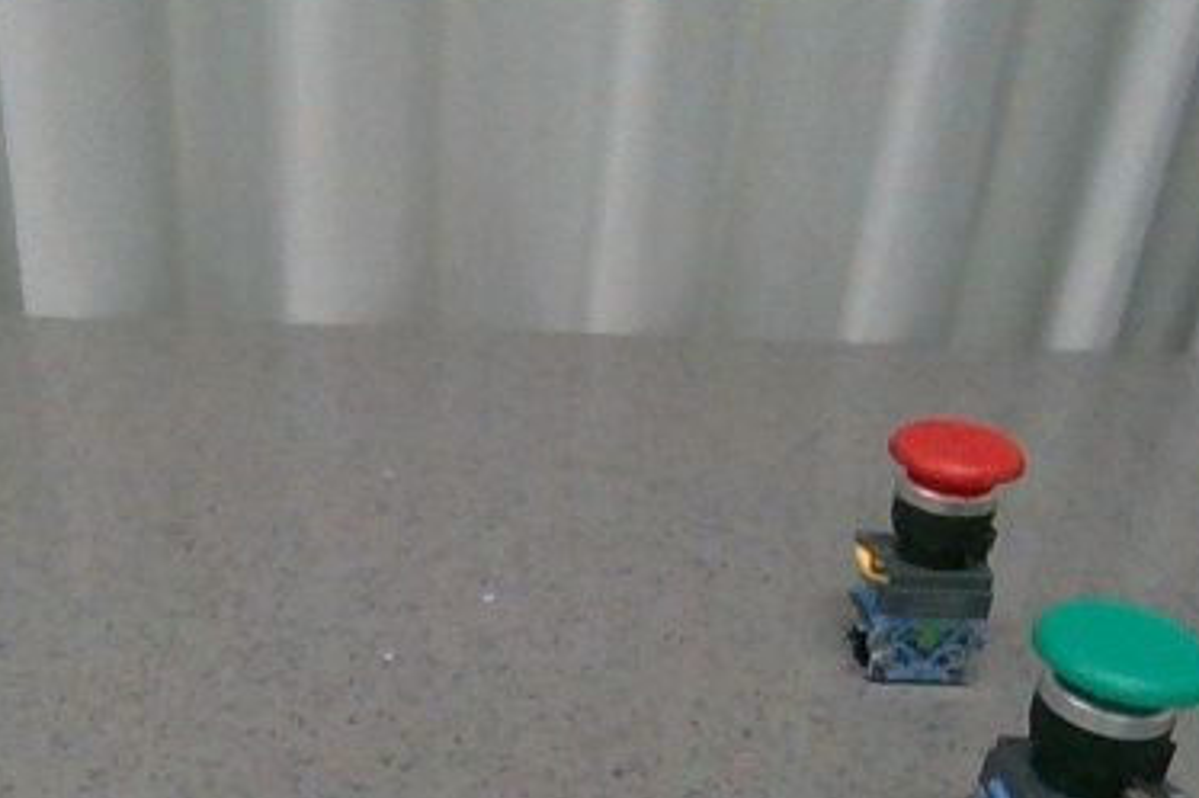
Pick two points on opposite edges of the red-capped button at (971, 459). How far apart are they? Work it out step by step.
Physical size: about 3.8 cm
Opposite edges: (889, 446), (1025, 469)
Size in pixels = sqrt((1025 - 889)^2 + (469 - 446)^2) = 138 px
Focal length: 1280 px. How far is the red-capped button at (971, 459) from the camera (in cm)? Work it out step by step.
Distance from the camera = focal length * physical size / size in pixels = 1280 * 3.8 / 138 = 35.2 cm
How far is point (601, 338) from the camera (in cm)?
70.0
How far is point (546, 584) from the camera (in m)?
0.45
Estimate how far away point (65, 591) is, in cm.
44.1
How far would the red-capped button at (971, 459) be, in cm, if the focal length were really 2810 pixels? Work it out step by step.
Distance from the camera = focal length * physical size / size in pixels = 2810 * 3.8 / 138 = 77.4 cm
